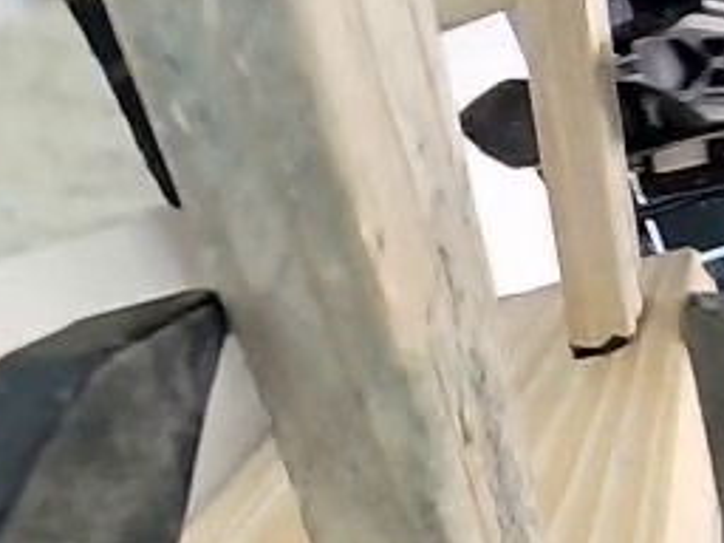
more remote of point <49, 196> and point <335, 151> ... point <49, 196>
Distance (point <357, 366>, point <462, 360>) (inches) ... 0.7
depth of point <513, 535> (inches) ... 4.4
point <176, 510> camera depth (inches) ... 3.4
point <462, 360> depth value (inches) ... 3.9
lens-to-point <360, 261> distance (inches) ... 3.2
